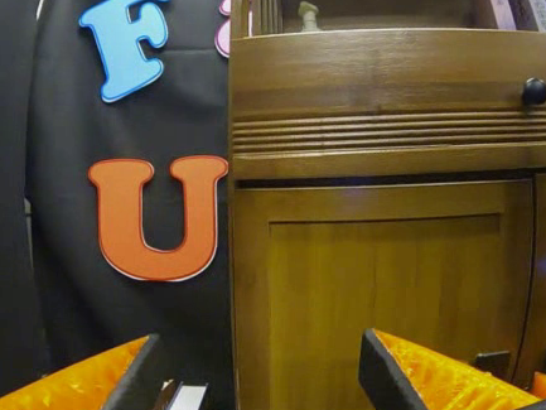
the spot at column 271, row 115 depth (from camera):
33.1 cm.
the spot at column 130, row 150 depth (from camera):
83.4 cm.
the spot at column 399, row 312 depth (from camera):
33.2 cm.
